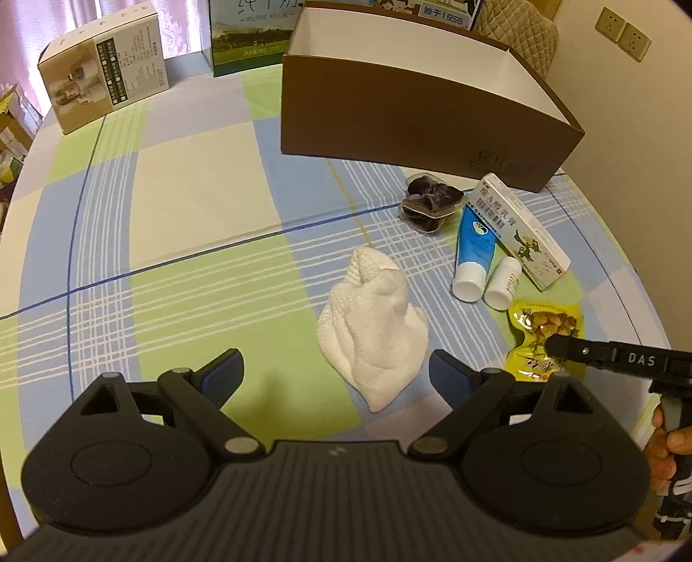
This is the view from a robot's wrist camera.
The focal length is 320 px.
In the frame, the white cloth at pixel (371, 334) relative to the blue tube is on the left.
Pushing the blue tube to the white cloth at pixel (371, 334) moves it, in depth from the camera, closer
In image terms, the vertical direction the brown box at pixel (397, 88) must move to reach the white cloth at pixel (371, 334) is down.
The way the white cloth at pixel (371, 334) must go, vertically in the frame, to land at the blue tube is up.
